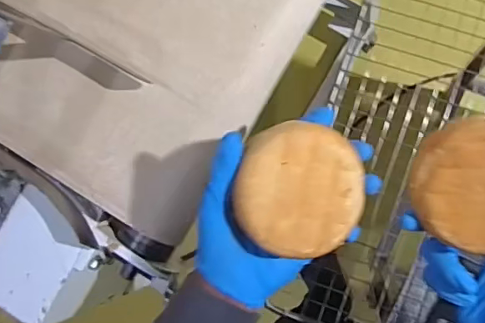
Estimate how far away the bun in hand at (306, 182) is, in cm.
35.7
